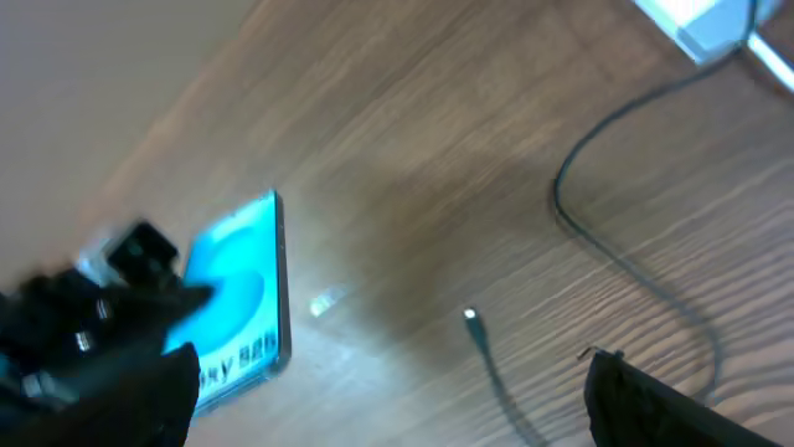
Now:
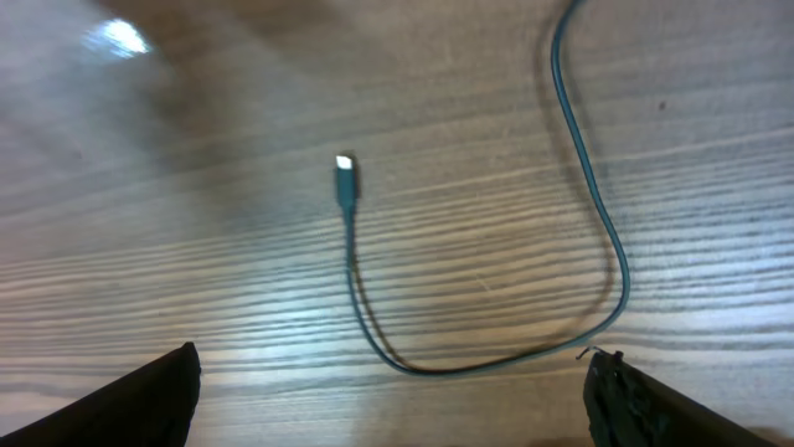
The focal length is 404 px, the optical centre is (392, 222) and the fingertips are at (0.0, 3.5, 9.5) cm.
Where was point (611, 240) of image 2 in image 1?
[670, 303]
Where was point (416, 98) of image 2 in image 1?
[497, 262]
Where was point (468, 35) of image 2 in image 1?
[513, 218]
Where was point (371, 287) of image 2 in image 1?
[520, 401]
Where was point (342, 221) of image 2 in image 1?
[481, 356]
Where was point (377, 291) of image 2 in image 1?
[525, 402]
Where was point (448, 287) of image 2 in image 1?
[573, 382]
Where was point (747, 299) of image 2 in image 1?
out of view
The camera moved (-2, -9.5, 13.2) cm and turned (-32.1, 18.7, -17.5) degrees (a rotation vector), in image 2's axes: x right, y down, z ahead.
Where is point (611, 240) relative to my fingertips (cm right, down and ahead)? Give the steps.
Match in image 1: (670, 303)
Lens distortion: small
Corrected for the turn = (670, 303) rotated by (32.1, -18.7, 17.5) degrees = (508, 128)
Shift in y = 128 - 240 = -112 px
Pixels from centre = 128 - 222 = -94 px
Depth = (focal length × move down - pixels from centre × move ahead) / shift = (404 × (-9.5) - (-94) × 13.2) / (-112) = (-3838 - (-1240.8)) / (-112) = -2597.2 / (-112) = 23.2 cm
Right of the camera = (x - centre x) × depth / focal length = (611 - 392) × 23.2 / 404 = 12.6 cm
Down from the camera = (y - centre y) × depth / focal length = (240 - 222) × 23.2 / 404 = 1.0 cm
From the fingertips = (right, down, depth) - fingertips = (12.6, 1.0, 23.2) - (0.0, 3.5, 9.5) = (12.6, -2.5, 13.7) cm
Between the fingers? no
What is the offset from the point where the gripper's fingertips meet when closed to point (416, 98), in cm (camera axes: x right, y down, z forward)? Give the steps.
Match in image 1: (497, 262)
Lens distortion: small
Corrected for the turn = (497, 262) rotated by (32.1, -18.7, 17.5) degrees = (384, 37)
Shift in y = 37 - 98 = -61 px
Pixels from centre = 37 - 222 = -185 px
Depth = (focal length × move down - pixels from centre × move ahead) / shift = (404 × (-9.5) - (-185) × 13.2) / (-61) = (-3838 - (-2442)) / (-61) = -1396 / (-61) = 22.9 cm
Right of the camera = (x - centre x) × depth / focal length = (416 - 392) × 22.9 / 404 = 1.4 cm
Down from the camera = (y - centre y) × depth / focal length = (98 - 222) × 22.9 / 404 = -7.0 cm
From the fingertips = (right, down, depth) - fingertips = (1.4, -7.0, 22.9) - (0.0, 3.5, 9.5) = (1.4, -10.5, 13.4) cm
Between the fingers? no
